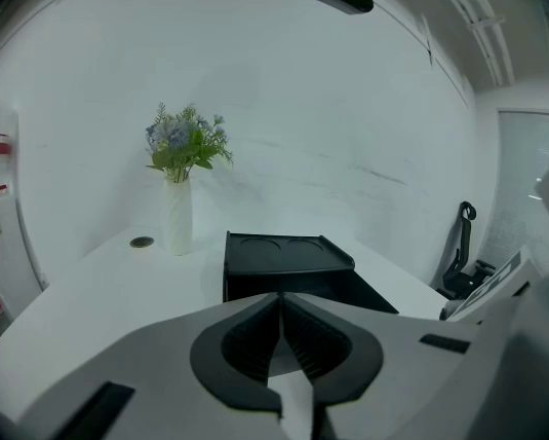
I need to know which of the small dark disc @ (142,241) and the box @ (281,256) is farther from the camera. -> The small dark disc.
How much more remote from the camera is the spot at pixel (391,147) than the spot at pixel (167,167) (m)? -> 0.287 meters.
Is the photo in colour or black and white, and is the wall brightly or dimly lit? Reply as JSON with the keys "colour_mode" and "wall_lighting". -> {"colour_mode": "colour", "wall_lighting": "bright"}
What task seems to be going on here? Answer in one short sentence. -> A gripper seems to be approaching a black box-like object on a white table.
depth check: the spot at pixel (421,195) vs the spot at pixel (204,151), which is farther -> The spot at pixel (421,195).
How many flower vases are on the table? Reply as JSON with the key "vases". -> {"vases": 1}
Report the point-to-point distance between the spot at pixel (421,195) and the small dark disc @ (142,241). Measure in m. -> 1.236 meters.
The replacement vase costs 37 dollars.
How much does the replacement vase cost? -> 37 dollars
